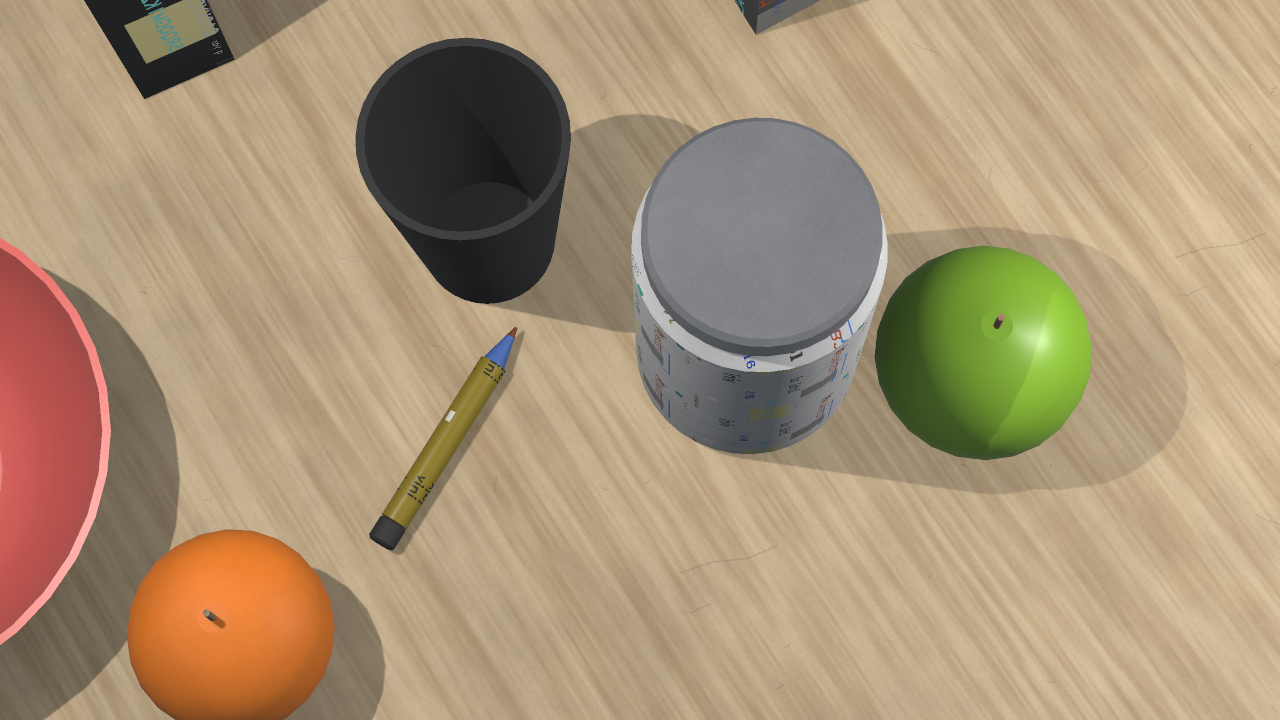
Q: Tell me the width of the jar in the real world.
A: That'd be about 3.1 in.
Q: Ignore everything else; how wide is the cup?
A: About 2.8 in across.
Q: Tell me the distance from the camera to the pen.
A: About 31.7 in from the camera.
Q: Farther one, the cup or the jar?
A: The cup is farther.
